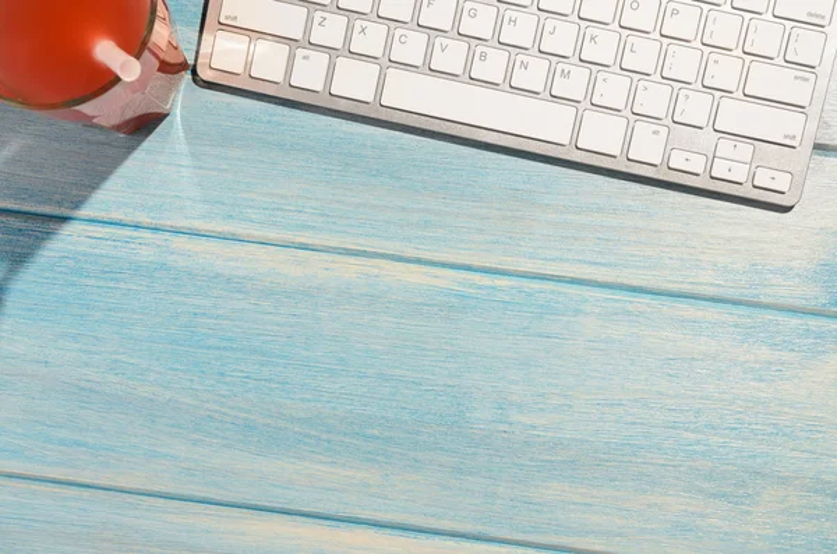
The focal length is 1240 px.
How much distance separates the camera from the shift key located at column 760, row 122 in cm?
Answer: 58.4
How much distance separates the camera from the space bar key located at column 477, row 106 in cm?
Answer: 58.6
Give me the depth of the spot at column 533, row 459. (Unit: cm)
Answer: 60.7
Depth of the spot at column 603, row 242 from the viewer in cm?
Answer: 60.1
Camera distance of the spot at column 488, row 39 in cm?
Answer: 58.2
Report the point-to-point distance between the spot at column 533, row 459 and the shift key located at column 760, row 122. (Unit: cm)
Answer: 19.4
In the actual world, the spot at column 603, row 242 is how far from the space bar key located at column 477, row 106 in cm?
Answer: 9.0
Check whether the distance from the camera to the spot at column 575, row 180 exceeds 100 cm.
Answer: No
